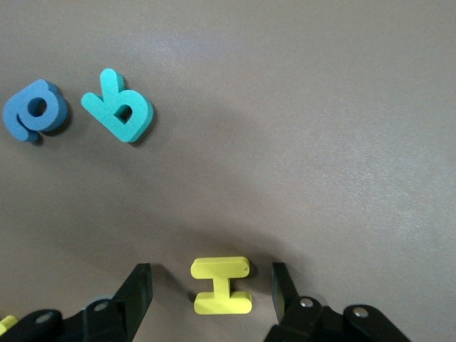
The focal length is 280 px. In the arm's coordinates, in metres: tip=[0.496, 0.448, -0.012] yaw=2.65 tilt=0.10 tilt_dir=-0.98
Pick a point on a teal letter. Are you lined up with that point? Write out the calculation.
Teal letter: at (119, 107)
Going straight down, the gripper lands at: (211, 272)
Gap right in the image ≈ -0.043 m
Gap up in the image ≈ 0.096 m
Image right, in the arm's axes = (cos(yaw), sin(yaw)) = (cos(2.65), sin(2.65)) = (-0.882, 0.472)
Image up, in the arm's axes = (-sin(yaw), cos(yaw)) = (-0.472, -0.882)
Move = gap right × image right + gap up × image up = -0.043 × (-0.882, 0.472) + 0.096 × (-0.472, -0.882) = (-0.007, -0.105) m
Goal = tip + move = (0.496, 0.448) + (-0.007, -0.105) = (0.489, 0.343) m
Distance to move = √((-0.007)² + (-0.105)²) = 0.105 m
Lined up (within 0.02 m)? 0.105 ≥ 0.02, so no
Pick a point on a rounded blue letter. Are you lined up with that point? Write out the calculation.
Rounded blue letter: at (35, 110)
Going straight down, the gripper lands at: (211, 272)
Gap right in the image ≈ -0.094 m
Gap up in the image ≈ 0.096 m
Image right, in the arm's axes = (cos(yaw), sin(yaw)) = (cos(2.65), sin(2.65)) = (-0.882, 0.472)
Image up, in the arm's axes = (-sin(yaw), cos(yaw)) = (-0.472, -0.882)
Move = gap right × image right + gap up × image up = -0.094 × (-0.882, 0.472) + 0.096 × (-0.472, -0.882) = (0.038, -0.129) m
Goal = tip + move = (0.496, 0.448) + (0.038, -0.129) = (0.534, 0.319) m
Distance to move = √(0.038² + (-0.129)²) = 0.134 m
Lined up (within 0.02 m)? 0.134 ≥ 0.02, so no
